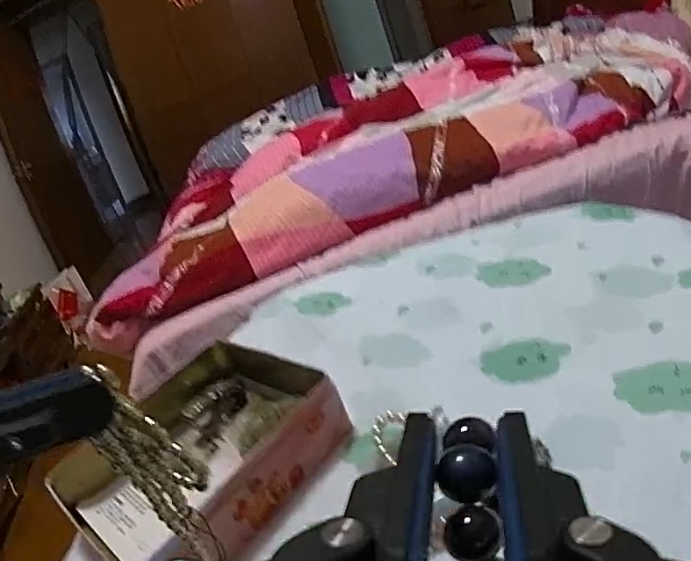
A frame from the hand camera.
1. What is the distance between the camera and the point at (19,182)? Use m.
3.094 m
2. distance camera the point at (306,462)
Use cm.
35.0 cm
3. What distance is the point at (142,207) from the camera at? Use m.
4.725 m
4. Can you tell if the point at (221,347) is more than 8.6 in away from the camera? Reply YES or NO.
YES
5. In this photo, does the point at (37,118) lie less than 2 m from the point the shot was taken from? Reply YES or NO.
NO
